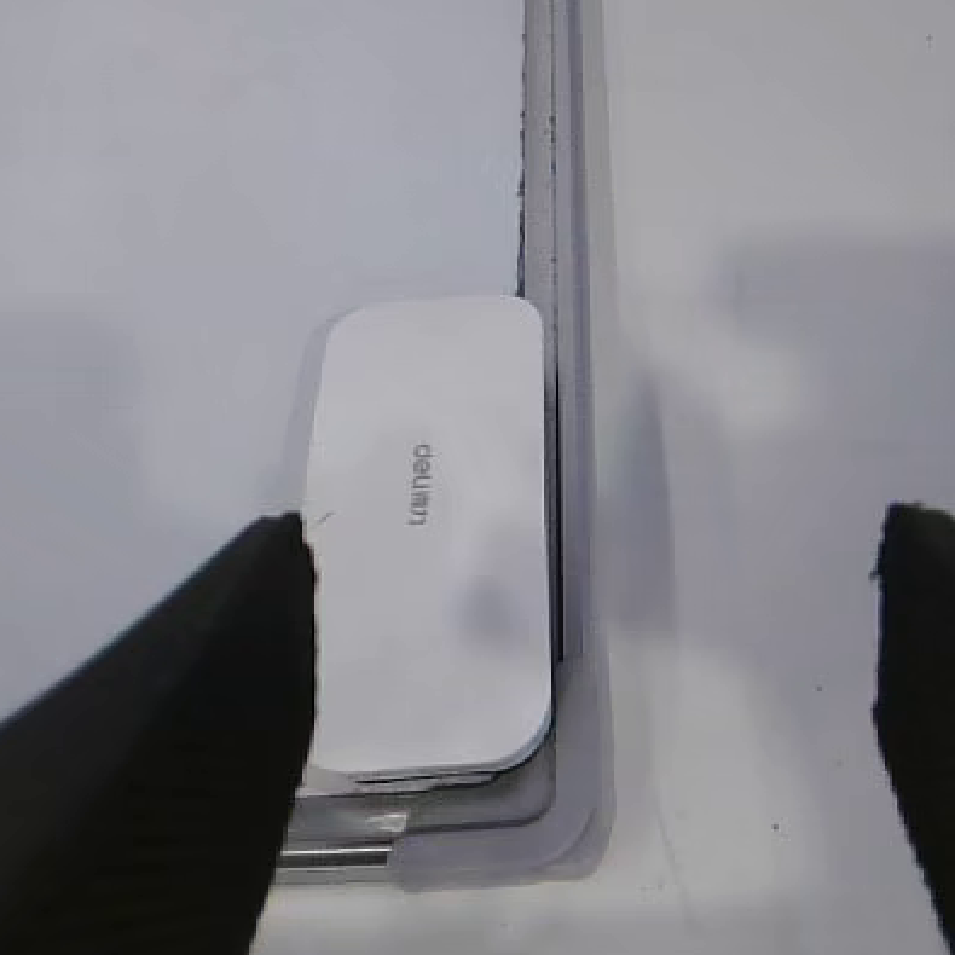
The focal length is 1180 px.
> Along the gripper's pointing direction, how far is the fingertip plane from the white eraser @ (429, 501)? [centimetres]
15.3 centimeters
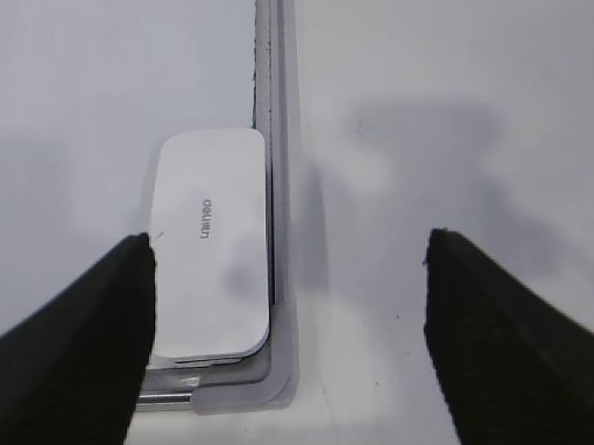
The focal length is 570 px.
> Along the gripper's pointing direction, how far is the fingertip plane from the white eraser @ (210, 237)? [centimetres]
14.9 centimeters
